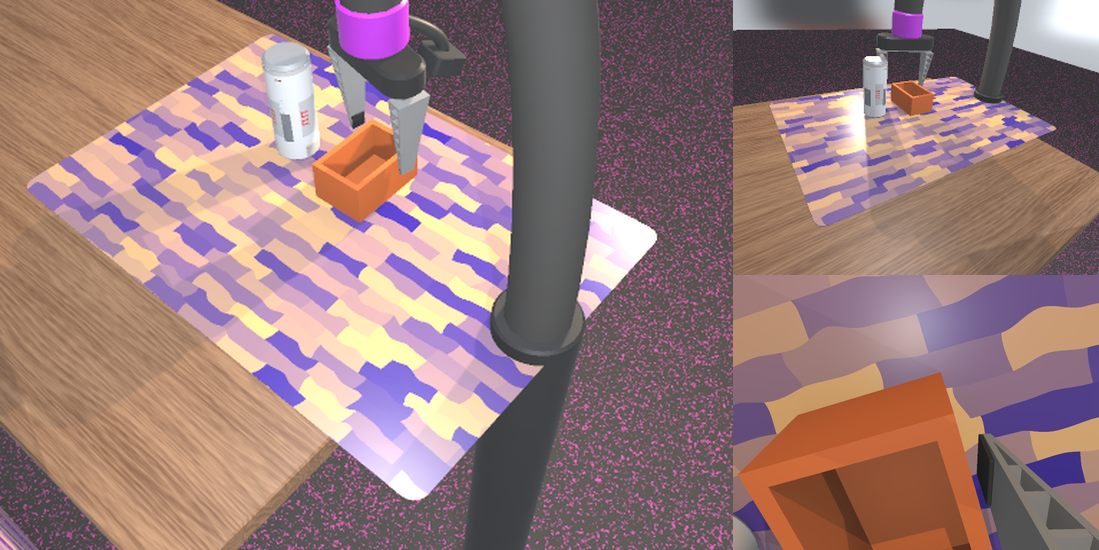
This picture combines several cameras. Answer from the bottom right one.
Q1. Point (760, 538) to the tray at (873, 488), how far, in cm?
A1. It comes to 7.3cm.

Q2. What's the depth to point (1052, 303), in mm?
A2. It's about 118mm away.

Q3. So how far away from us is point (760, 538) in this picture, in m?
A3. Close to 0.162m.

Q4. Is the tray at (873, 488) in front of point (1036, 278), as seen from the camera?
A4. No.

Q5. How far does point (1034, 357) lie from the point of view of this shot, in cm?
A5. 12.6cm, roughly.

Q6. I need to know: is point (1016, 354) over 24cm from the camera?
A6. No.

